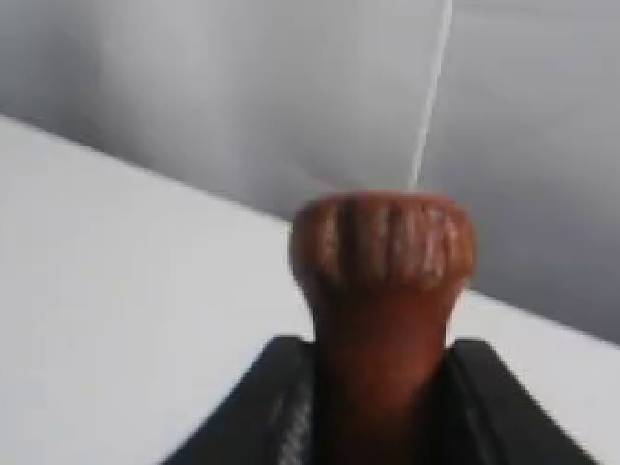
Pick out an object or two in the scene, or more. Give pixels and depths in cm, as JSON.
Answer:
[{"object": "pestle", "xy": [384, 277], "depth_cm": 10.6}]

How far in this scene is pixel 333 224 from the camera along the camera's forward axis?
0.108 metres

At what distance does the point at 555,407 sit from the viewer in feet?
1.589

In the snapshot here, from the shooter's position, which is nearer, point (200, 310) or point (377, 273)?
point (377, 273)

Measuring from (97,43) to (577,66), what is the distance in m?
0.380

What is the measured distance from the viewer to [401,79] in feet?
2.010

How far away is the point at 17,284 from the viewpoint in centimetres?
55.3

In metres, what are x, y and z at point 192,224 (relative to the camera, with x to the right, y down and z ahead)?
(-0.078, -0.006, 0.606)

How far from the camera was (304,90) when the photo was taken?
65.7 centimetres

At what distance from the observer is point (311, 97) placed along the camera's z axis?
0.659 metres

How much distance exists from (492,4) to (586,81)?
75 millimetres

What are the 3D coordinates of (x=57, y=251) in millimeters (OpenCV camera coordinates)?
(-158, 12, 579)

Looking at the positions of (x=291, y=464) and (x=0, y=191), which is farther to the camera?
(x=0, y=191)

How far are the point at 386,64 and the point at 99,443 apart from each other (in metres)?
0.308

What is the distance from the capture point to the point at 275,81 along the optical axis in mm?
665

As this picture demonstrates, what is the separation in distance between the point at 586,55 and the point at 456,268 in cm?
47.0

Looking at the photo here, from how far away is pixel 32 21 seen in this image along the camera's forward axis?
2.432 ft

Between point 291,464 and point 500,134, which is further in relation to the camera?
point 500,134
